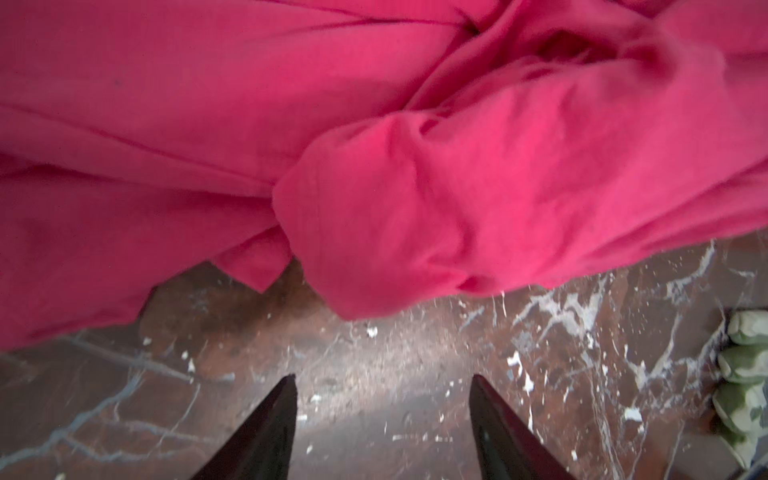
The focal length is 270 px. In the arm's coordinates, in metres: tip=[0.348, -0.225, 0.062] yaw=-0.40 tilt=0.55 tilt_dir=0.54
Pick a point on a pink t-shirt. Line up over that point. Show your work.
Pink t-shirt: pixel (374, 146)
Spot straight below the gripper: (346, 338)
Error right in the picture ≈ -0.003 m
Error up in the picture ≈ 0.080 m
Picture right, in the arm's axes = (cos(yaw), sin(yaw)) = (cos(-0.40), sin(-0.40)) = (0.921, -0.389)
Picture up, in the arm's axes = (-sin(yaw), cos(yaw)) = (0.389, 0.921)
Move = error right · picture right + error up · picture up = -0.003 · (0.921, -0.389) + 0.080 · (0.389, 0.921) = (0.028, 0.075) m
New position = tip + move = (0.348, -0.225) + (0.028, 0.075) = (0.376, -0.150) m
Distance to move = √(0.028² + 0.075²) = 0.080 m
Lined up before the move (within 0.02 m)? 0.080 ≥ 0.02, so no
